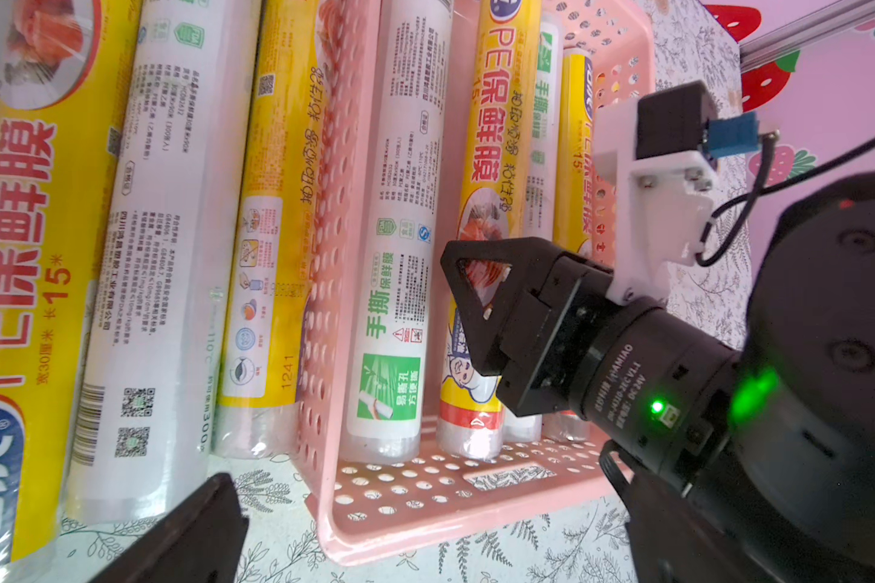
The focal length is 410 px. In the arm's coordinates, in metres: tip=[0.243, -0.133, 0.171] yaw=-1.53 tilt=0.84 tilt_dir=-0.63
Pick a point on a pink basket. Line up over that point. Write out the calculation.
Pink basket: pixel (384, 508)
Going straight down, the gripper lands at: (323, 417)
Error right in the image ≈ 0.035 m
Error up in the image ≈ -0.044 m
Image right, in the arm's axes = (cos(yaw), sin(yaw)) = (cos(-1.53), sin(-1.53)) = (0.041, -0.999)
Image up, in the arm's axes = (-sin(yaw), cos(yaw)) = (0.999, 0.041)
Move = error right × image right + error up × image up = 0.035 × (0.041, -0.999) + (-0.044) × (0.999, 0.041) = (-0.043, -0.037) m
New position = tip + move = (0.243, -0.133) + (-0.043, -0.037) = (0.200, -0.170) m
Length of the move = √((-0.043)² + (-0.037)²) = 0.057 m
Lined up to begin with (within 0.02 m)? 0.057 ≥ 0.02, so no
